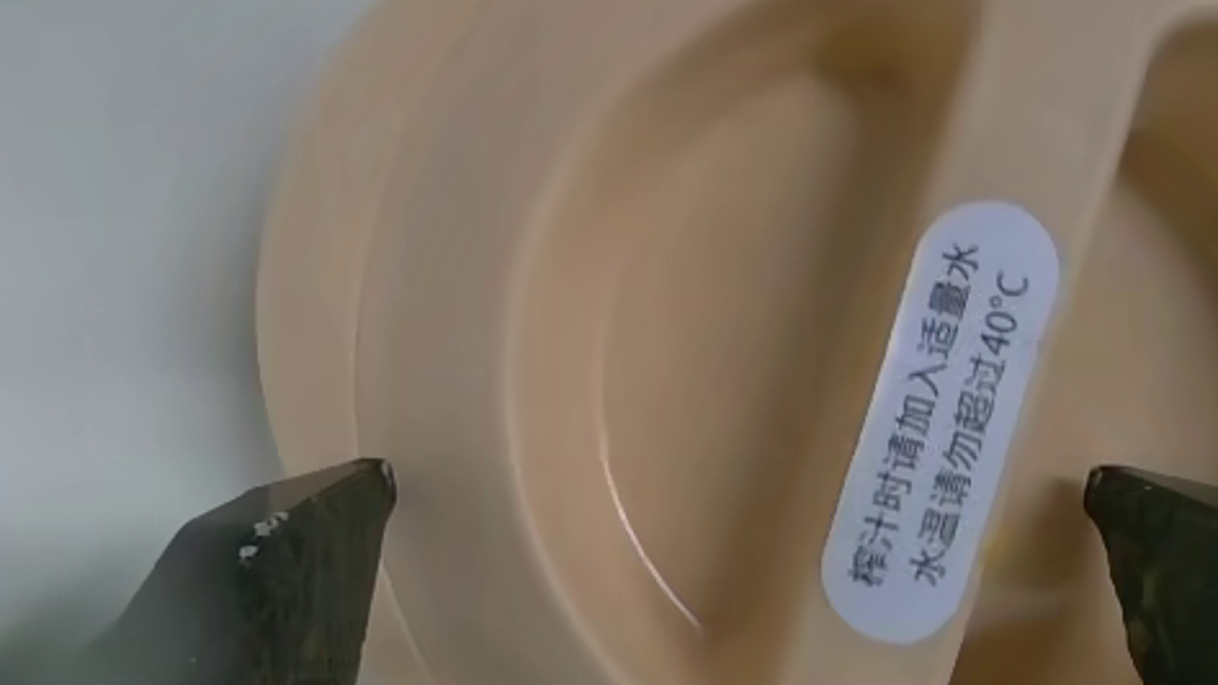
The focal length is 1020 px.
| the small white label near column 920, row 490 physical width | 1.2 cm |
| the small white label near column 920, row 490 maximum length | 3.8 cm |
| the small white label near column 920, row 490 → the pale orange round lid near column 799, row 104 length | 4.1 cm |
